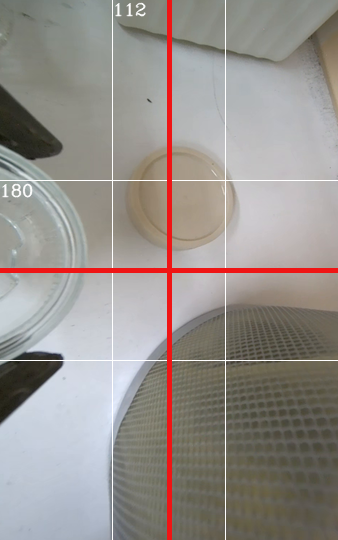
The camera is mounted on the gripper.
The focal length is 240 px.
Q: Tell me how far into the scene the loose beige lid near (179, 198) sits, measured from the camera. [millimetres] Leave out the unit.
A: 198
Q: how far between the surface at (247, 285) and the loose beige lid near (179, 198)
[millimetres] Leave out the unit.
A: 98
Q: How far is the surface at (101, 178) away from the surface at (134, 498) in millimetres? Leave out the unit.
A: 186
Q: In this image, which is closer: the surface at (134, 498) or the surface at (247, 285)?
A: surface at (134, 498)
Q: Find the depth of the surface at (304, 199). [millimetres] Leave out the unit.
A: 242
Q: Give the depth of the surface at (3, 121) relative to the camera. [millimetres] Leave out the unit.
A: 69
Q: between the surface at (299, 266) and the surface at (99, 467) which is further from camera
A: surface at (299, 266)
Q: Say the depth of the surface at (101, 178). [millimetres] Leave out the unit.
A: 181
